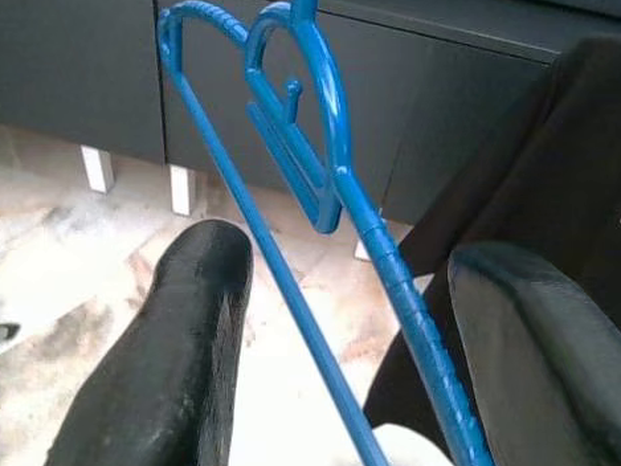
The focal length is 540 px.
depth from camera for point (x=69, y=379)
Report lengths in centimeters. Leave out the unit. 86
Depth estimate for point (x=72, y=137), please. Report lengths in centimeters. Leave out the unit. 92
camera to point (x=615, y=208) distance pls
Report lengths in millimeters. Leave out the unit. 350
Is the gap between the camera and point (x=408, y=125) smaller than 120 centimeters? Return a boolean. true
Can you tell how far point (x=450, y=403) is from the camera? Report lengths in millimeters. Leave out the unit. 100
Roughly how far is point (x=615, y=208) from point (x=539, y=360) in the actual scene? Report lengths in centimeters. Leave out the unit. 33
